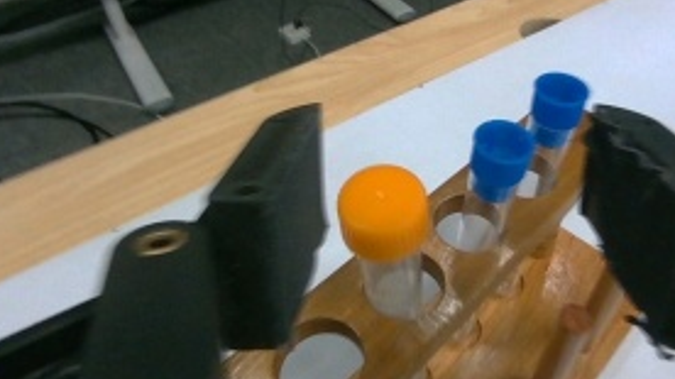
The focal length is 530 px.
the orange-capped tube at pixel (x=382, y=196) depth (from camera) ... 4.7 in
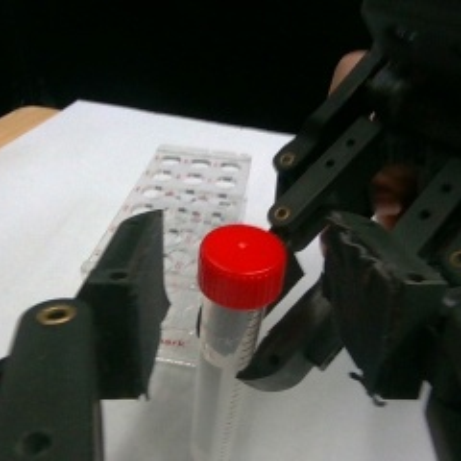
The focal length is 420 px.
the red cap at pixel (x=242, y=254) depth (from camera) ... 3.9 in
